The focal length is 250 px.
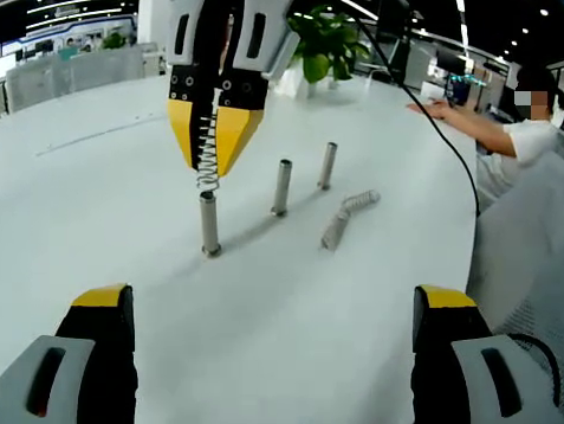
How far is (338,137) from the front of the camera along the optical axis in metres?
0.452

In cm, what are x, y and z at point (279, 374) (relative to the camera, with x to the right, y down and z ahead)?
(0.0, 10.0, 13.0)

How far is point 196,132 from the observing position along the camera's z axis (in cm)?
14.3

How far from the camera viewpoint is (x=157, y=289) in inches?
6.41

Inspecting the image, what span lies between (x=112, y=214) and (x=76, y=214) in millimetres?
47

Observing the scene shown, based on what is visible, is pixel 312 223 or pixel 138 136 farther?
pixel 138 136

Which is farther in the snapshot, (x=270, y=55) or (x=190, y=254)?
(x=190, y=254)

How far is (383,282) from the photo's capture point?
7.70 inches

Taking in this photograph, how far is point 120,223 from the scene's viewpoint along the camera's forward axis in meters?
0.206

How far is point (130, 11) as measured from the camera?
3.494 metres

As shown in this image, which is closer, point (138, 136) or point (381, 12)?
point (138, 136)

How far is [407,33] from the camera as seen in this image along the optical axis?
4.836ft

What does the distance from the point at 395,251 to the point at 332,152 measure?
128 millimetres

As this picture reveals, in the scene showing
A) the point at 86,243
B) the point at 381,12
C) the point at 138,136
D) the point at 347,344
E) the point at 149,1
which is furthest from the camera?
the point at 149,1

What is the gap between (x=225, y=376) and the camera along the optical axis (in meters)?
0.124

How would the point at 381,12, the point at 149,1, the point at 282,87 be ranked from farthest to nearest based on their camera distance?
the point at 149,1 > the point at 381,12 > the point at 282,87

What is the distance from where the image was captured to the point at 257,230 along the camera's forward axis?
0.757ft

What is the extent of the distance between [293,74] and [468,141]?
2.084 ft

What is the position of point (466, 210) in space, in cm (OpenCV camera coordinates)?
(27.8, 0.7, 30.4)

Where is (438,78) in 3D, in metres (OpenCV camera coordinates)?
(3.416, -2.702, 4.045)

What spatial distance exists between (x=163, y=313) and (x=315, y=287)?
11.3cm

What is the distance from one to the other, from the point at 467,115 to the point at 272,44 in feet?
3.486

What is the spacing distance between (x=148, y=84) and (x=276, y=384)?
952mm
